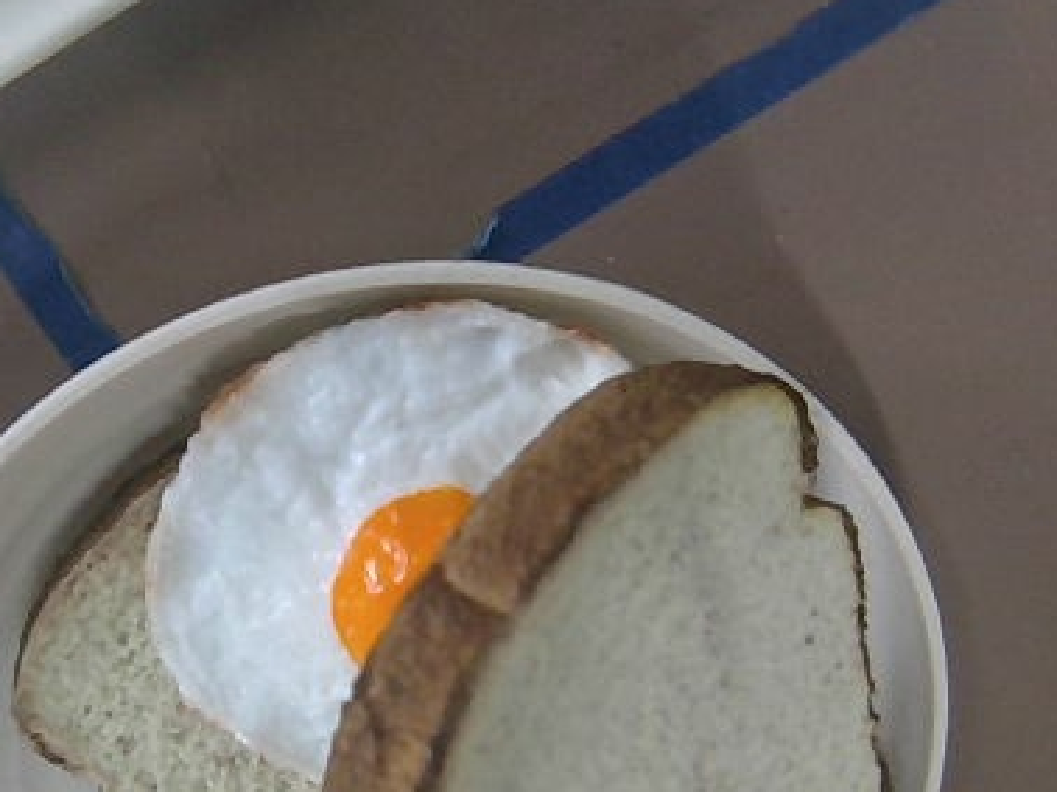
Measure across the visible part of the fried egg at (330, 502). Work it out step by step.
Actual size ~ 8.2 cm
Endpoints: (183, 698), (480, 303)
Size in the image = sqrt((480 - 183)**2 + (698 - 303)**2) = 494 px
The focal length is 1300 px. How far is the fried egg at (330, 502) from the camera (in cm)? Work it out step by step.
Distance = focal length * actual size / size in the image = 1300 * 8.2 / 494 = 21.6 cm
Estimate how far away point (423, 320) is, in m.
0.201
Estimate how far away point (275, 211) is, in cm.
21.5
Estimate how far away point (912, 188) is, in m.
0.228
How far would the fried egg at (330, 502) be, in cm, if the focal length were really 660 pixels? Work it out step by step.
Distance = focal length * actual size / size in the image = 660 * 8.2 / 494 = 11.0 cm
